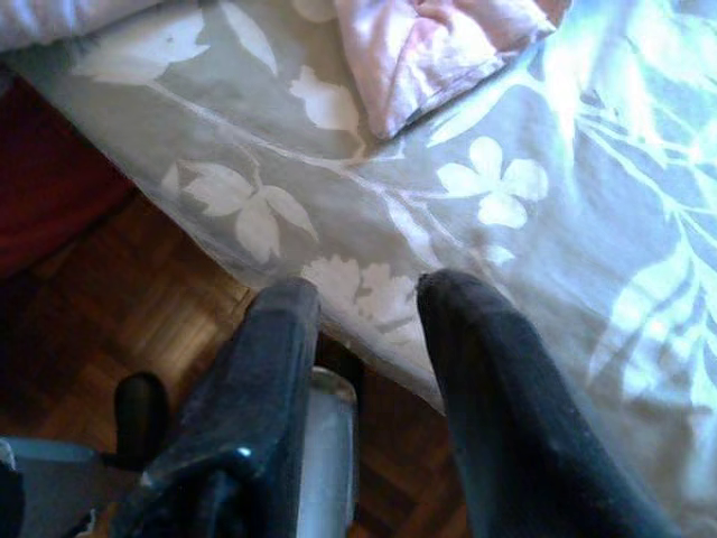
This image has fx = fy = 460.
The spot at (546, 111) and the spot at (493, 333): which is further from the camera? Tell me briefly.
the spot at (546, 111)
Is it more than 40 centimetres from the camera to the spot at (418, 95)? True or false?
false
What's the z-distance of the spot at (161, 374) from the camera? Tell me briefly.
The depth is 66.2 centimetres.
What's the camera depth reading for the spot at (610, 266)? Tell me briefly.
23.4 centimetres.
